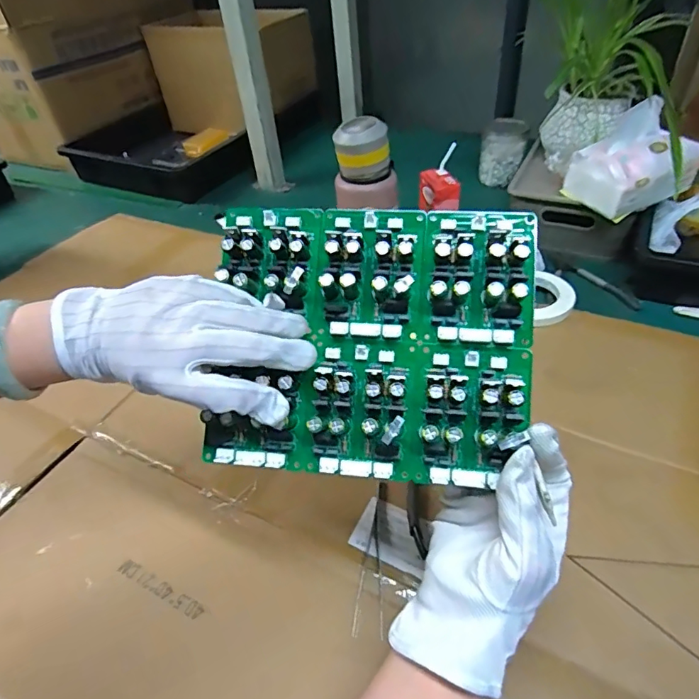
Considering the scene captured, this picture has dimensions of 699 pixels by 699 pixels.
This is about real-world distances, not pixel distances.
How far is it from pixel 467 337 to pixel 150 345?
19.5 cm

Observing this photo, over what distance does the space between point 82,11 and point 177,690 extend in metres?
1.19

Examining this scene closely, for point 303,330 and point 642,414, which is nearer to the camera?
point 303,330

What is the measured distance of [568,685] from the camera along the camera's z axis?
1.090ft

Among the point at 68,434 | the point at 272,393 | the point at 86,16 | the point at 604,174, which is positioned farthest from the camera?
the point at 86,16

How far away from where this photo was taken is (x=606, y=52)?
25.95 inches

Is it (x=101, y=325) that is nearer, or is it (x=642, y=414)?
(x=101, y=325)

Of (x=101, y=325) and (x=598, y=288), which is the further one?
(x=598, y=288)

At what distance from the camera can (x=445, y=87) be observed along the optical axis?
2.00 meters

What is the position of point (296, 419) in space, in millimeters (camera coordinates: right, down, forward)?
(-35, 46, 321)

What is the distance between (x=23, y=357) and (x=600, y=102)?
0.77 meters

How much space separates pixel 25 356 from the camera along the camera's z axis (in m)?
0.32

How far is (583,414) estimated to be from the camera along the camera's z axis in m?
0.49

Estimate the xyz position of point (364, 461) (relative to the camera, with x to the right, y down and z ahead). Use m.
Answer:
(0.009, 0.072, 0.311)

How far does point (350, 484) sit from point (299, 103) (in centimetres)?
98.2

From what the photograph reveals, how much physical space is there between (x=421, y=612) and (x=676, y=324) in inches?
20.66

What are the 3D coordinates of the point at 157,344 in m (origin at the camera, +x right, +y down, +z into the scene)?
(-0.114, -0.003, 0.288)

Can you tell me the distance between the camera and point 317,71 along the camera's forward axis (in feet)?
3.74

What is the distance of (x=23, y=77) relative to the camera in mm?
933

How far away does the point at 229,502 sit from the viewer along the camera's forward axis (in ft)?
1.50

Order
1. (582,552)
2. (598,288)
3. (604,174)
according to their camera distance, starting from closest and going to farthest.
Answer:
1. (582,552)
2. (604,174)
3. (598,288)

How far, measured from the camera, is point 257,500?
0.46 m

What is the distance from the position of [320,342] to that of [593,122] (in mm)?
624
